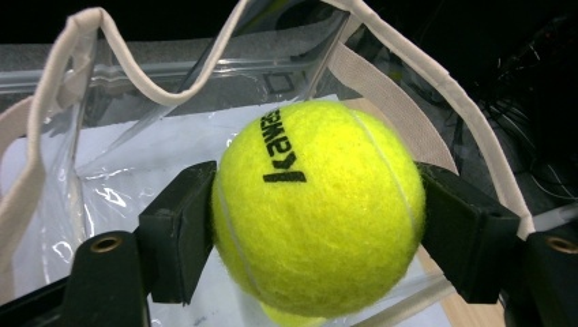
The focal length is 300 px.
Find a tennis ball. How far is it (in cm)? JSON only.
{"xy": [318, 195], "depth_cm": 6.9}
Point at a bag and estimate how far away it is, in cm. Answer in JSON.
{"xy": [115, 130], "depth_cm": 33.3}
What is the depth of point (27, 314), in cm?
5.7
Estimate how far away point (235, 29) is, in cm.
18.4
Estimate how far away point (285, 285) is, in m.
0.072
